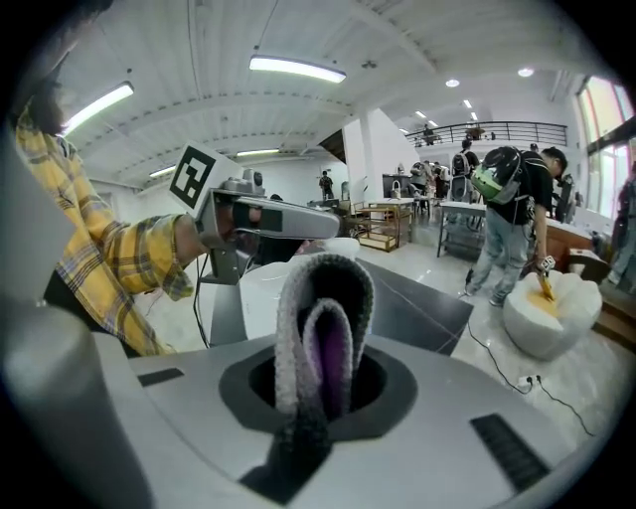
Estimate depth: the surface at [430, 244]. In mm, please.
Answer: around 2292 millimeters
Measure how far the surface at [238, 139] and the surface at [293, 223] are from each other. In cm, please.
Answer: around 466.1 centimeters
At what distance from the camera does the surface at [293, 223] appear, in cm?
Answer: around 13.5 centimeters
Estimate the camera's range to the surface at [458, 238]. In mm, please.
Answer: around 1815 millimeters
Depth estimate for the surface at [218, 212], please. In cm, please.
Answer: around 12.5 centimeters
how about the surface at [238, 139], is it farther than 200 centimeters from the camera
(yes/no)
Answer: yes
